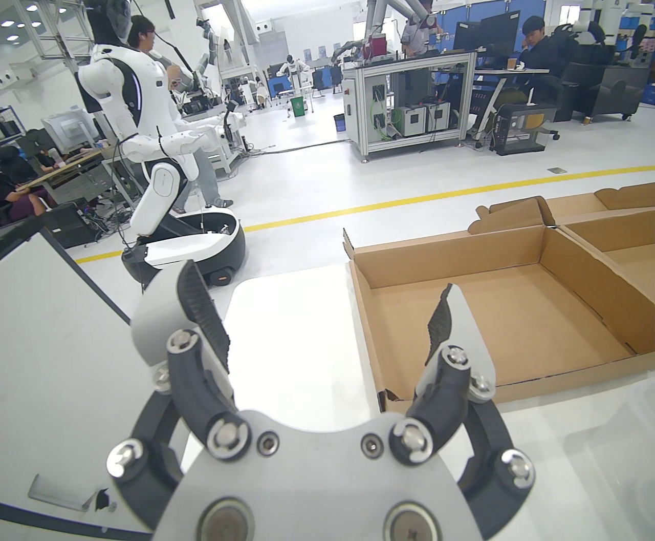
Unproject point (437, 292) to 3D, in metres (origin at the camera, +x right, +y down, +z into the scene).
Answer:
(0.188, 0.029, 0.385)

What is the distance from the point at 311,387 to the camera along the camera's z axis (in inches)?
12.48

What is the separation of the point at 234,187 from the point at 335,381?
3158mm

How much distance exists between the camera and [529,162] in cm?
220.2

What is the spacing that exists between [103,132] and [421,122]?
4.093 meters

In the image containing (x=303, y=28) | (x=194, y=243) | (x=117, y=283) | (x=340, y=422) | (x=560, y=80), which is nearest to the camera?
(x=340, y=422)

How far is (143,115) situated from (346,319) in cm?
134.2

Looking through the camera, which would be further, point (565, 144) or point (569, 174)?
point (565, 144)

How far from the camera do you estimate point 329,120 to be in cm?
484.6

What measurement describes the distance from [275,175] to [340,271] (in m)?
2.920

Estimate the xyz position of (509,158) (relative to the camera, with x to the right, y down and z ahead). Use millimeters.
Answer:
(1898, -1156, 2328)

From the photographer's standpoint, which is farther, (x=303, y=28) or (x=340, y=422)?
(x=303, y=28)

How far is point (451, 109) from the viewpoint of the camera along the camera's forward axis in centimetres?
276.7

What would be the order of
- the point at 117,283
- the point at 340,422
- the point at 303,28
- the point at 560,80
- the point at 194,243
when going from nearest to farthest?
the point at 340,422
the point at 194,243
the point at 117,283
the point at 560,80
the point at 303,28

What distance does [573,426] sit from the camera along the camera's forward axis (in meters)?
0.219

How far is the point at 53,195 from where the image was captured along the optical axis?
2456 mm

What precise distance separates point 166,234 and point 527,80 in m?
3.775

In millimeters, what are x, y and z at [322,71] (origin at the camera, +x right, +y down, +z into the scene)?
(74, -5253, 6151)

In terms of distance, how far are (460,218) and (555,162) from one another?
141.3 cm

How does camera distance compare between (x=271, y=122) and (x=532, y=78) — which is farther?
(x=271, y=122)

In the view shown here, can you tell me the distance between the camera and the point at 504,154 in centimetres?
240.2

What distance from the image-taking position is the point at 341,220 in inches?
78.91

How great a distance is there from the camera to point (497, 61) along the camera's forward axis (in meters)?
2.234
